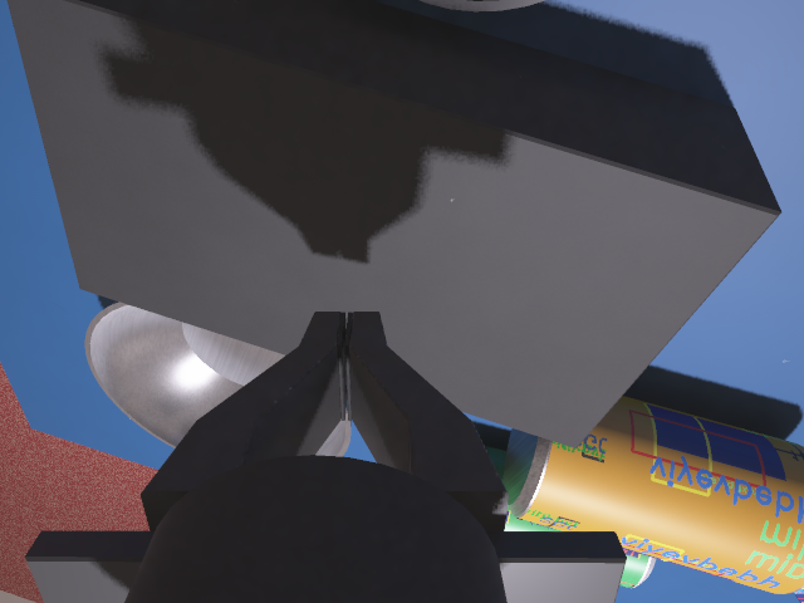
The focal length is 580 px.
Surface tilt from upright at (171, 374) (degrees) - 46°
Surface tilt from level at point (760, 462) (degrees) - 89°
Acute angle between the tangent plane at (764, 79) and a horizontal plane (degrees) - 0°
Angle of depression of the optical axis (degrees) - 45°
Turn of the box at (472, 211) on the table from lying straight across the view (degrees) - 13°
